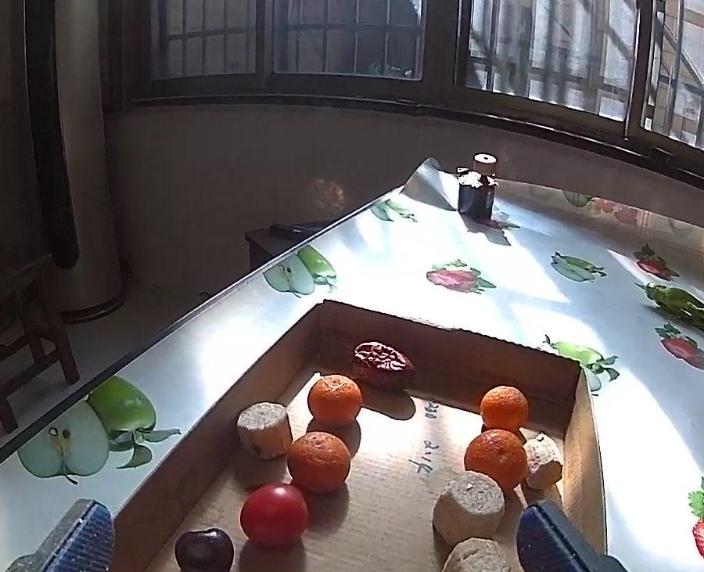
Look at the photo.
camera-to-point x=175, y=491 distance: 8.3 inches
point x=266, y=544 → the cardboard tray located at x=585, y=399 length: 8.5 inches
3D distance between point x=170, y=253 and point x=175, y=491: 75.3 inches
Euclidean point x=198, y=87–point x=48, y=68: 24.3 inches
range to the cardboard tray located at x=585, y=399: 11.1 inches
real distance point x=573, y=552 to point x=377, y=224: 21.9 inches
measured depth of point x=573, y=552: 3.1 inches
